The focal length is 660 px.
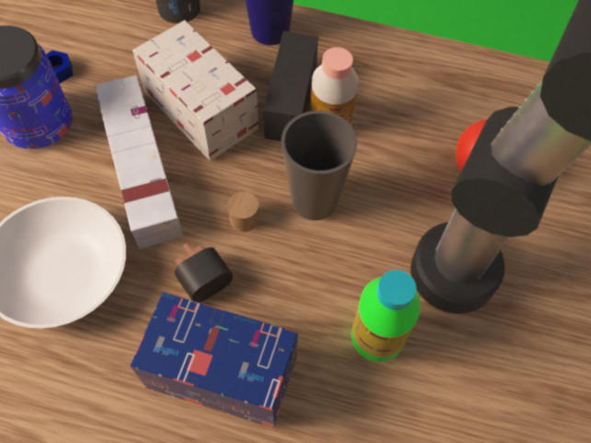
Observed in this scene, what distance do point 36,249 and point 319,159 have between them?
0.966ft

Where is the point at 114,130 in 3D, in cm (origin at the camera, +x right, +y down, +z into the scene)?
(-18.5, -9.4, 68.9)

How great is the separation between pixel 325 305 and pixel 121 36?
16.39 inches

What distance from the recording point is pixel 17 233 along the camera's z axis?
2.157 feet

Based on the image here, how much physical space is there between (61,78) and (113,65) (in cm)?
6.0

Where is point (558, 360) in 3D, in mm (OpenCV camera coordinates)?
(251, 133, 623)

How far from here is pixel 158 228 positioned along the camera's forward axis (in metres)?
0.65

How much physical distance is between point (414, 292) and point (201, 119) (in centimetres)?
28.1

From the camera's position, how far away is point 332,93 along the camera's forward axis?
0.67 m

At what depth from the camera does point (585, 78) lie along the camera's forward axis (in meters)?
0.34

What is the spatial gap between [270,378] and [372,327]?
0.310 feet

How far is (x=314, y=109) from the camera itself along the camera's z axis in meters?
0.71

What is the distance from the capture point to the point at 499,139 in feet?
1.51

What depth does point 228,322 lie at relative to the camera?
557mm

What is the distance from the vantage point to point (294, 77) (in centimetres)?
71.3

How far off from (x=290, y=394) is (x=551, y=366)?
0.25 meters

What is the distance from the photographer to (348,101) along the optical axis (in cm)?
68.6

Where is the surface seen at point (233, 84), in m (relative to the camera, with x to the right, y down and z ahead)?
(-0.064, -0.141, 0.683)
